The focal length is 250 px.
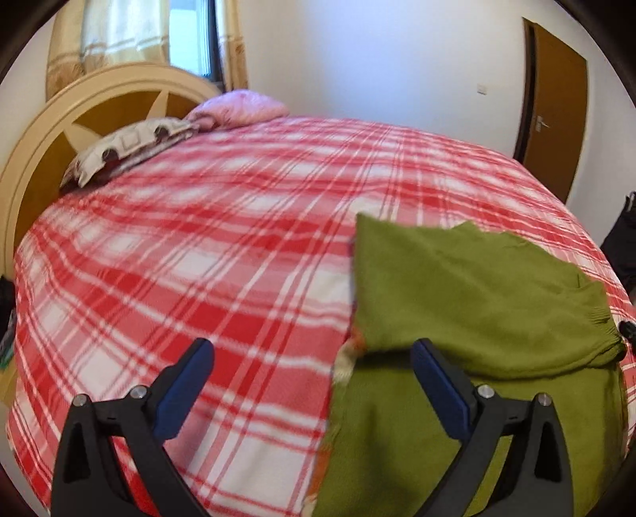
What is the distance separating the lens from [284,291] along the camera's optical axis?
8.91 inches

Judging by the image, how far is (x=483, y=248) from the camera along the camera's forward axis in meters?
0.261

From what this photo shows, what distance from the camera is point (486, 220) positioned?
0.328 meters

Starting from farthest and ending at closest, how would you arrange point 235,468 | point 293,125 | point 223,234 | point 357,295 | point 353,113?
point 353,113 > point 293,125 > point 223,234 > point 357,295 > point 235,468

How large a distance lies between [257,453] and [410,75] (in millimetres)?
2381

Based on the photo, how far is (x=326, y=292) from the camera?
22.2 centimetres

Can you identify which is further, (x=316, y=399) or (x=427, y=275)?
(x=427, y=275)

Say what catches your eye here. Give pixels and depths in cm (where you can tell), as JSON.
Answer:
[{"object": "wooden headboard", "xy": [48, 131]}, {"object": "pink cushion", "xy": [242, 105], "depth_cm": 104.6}, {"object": "green knitted sweater", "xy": [468, 286], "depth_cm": 20.1}]

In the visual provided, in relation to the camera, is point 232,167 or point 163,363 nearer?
point 163,363

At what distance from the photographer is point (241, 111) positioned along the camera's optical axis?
39.71 inches

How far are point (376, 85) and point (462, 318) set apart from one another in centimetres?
221.3

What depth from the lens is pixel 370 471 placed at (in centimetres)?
10.4

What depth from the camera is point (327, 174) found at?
46.1cm

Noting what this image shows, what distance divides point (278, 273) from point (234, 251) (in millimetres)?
71

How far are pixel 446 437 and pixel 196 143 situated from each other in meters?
1.063

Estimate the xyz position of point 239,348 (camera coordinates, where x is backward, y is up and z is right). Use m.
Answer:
(-0.177, -0.059, -0.055)

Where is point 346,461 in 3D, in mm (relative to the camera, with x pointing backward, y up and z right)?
(-110, -110, 21)

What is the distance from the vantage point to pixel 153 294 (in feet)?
0.719
